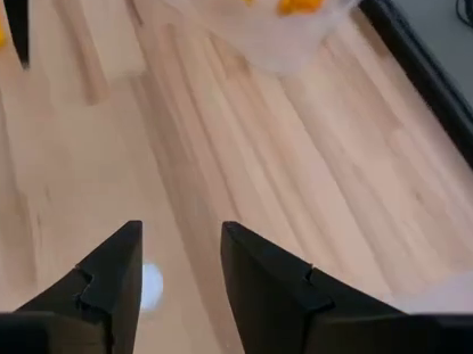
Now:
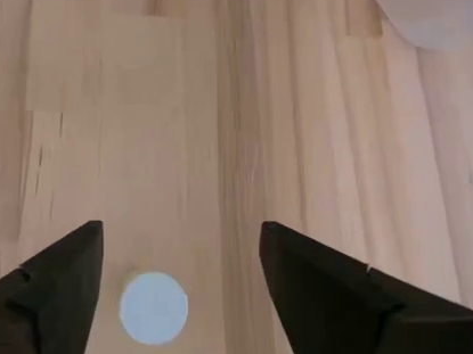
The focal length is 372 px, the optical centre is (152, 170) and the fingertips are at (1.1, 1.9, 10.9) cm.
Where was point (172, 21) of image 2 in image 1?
[105, 105]
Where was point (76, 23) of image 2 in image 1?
[39, 123]
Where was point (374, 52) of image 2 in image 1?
[249, 87]
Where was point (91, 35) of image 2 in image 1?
[52, 129]
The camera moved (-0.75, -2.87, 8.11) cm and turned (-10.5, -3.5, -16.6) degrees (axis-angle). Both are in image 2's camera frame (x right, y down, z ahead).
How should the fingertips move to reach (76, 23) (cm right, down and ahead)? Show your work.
In image 1: (39, 123)
Lens distortion: small, but there's too little parallax to triangulate reliably
Depth by eye ≈ 22.4 cm
Right of the camera ≈ -4.6 cm
Down from the camera ≈ -9.0 cm
From the fingertips = (right, down, depth) - fingertips = (-4.6, -9.0, 22.4) - (1.1, 1.9, 10.9) = (-5.7, -10.9, 11.5) cm
Would the fingertips close on that exact spot? no
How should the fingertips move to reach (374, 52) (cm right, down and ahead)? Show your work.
In image 1: (249, 87)
Lens distortion: small
With the camera's turn undone = (249, 87) rotated by (10.5, 3.5, 16.6) degrees = (311, 48)
Disparity in x = 311 - 374 = -63 px
Pixels from centre = 311 - 152 = 159 px
Depth = (focal length × move right - pixels from centre × move ahead) / disparity = (372 × (-0.75) - 159 × 8.11) / (-63) = (-279 - 1289.49) / (-63) = -1568.49 / (-63) = 24.9 cm
Right of the camera ≈ 15.0 cm
Down from the camera ≈ -8.0 cm
From the fingertips = (right, down, depth) - fingertips = (15.0, -8.0, 24.9) - (1.1, 1.9, 10.9) = (13.9, -9.9, 14.0) cm
Would the fingertips close on that exact spot? no
